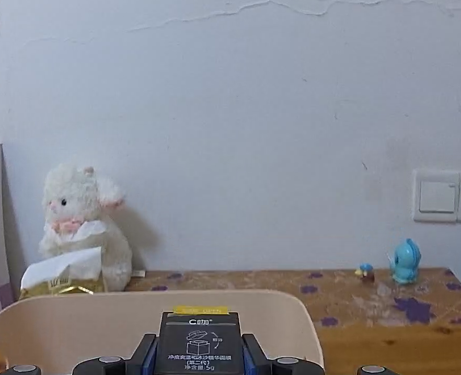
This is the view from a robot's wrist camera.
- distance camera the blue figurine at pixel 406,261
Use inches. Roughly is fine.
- roughly 23 in
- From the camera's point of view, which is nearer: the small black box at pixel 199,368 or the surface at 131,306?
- the small black box at pixel 199,368
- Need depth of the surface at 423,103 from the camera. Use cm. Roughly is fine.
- roughly 59 cm
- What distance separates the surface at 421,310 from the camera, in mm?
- roughly 499 mm
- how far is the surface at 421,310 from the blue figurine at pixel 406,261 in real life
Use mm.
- roughly 98 mm
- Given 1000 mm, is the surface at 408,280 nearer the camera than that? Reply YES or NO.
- YES
